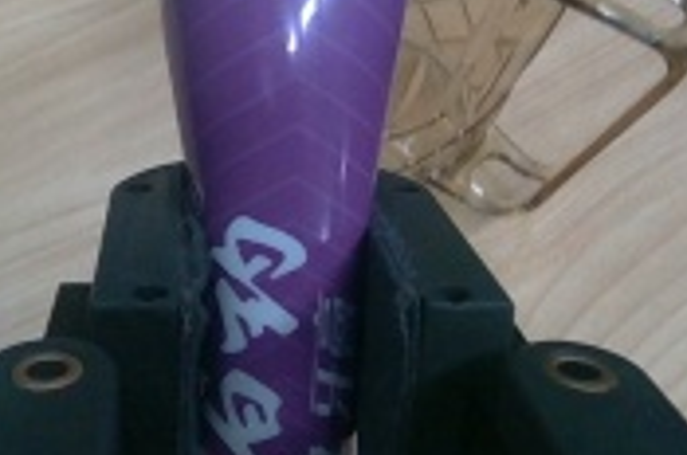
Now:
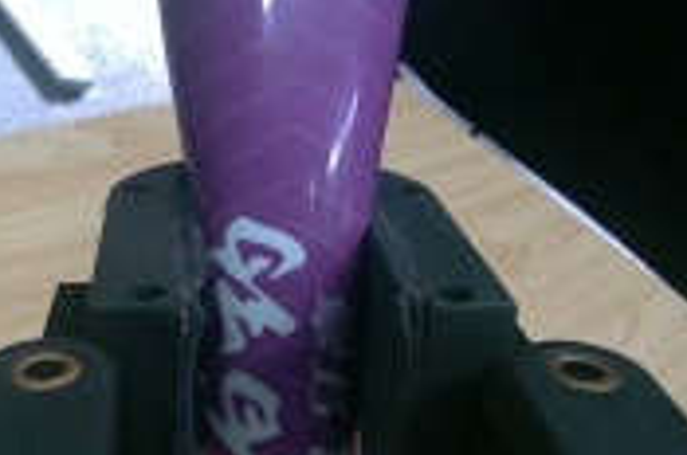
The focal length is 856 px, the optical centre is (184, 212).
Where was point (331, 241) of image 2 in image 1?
moved
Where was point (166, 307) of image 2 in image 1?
on the gripper
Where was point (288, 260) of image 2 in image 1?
moved
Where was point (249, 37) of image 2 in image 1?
moved
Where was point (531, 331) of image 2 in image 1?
out of view
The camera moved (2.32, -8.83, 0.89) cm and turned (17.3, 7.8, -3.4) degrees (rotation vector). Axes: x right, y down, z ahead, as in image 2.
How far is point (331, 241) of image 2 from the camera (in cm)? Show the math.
In image 1: it moved, so can't triangulate
Depth ≈ 8.4 cm
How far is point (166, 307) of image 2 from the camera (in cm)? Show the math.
In image 1: it moves with the camera, so can't triangulate
Depth ≈ 7.5 cm
